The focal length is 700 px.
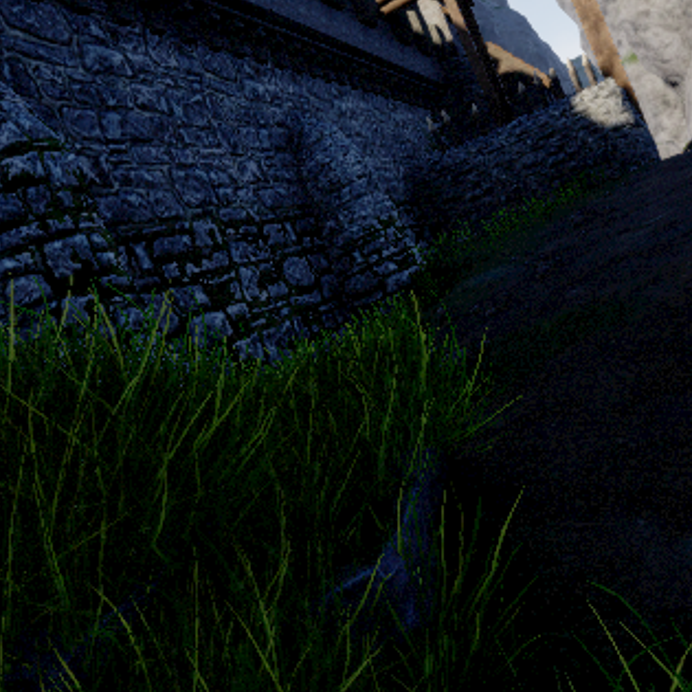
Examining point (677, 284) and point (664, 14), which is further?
point (664, 14)

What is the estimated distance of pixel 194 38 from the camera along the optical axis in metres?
14.2

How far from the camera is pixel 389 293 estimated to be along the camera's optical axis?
16729mm

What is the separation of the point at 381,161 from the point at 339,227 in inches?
252

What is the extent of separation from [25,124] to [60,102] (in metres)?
2.68

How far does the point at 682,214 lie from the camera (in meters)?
11.1

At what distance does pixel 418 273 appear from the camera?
16.0 metres

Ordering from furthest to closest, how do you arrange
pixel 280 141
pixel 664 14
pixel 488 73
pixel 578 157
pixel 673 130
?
pixel 673 130 → pixel 664 14 → pixel 488 73 → pixel 578 157 → pixel 280 141

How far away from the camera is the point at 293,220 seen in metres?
16.0

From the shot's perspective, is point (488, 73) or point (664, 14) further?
point (664, 14)

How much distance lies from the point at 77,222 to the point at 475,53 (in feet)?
62.2

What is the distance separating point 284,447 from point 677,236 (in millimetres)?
8033

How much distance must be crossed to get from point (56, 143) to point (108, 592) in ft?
23.9

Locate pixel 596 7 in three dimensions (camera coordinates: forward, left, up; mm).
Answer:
(21425, -8210, 11088)

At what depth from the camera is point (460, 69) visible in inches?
1260

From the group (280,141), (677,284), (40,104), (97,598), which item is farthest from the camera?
(280,141)

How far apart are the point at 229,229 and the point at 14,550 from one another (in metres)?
11.8

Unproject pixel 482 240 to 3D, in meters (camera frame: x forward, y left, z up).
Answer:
(18.78, -3.75, 2.96)

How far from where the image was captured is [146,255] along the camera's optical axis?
37.3ft

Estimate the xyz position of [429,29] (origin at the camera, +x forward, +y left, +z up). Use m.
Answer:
(32.06, -4.07, 15.32)

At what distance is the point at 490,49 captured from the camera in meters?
34.0

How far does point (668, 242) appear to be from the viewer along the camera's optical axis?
9.70 metres

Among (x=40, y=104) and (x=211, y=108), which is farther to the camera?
(x=211, y=108)
